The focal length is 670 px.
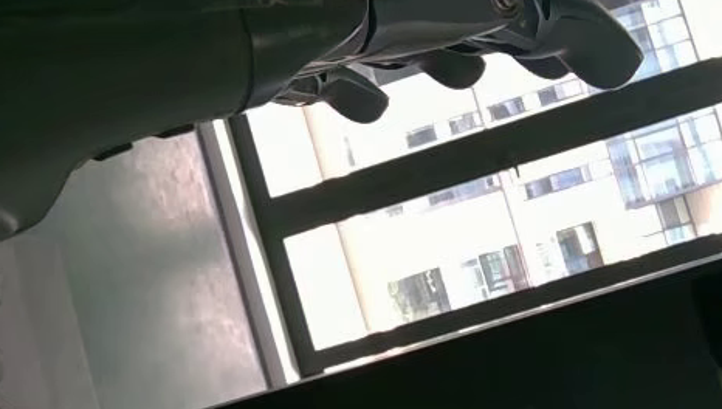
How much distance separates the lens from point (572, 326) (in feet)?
1.084

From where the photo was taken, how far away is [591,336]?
1.074 feet

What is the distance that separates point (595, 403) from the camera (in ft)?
1.059

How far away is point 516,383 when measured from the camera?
33.5 centimetres

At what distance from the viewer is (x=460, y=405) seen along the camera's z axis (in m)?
0.342

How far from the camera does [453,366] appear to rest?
34.6cm
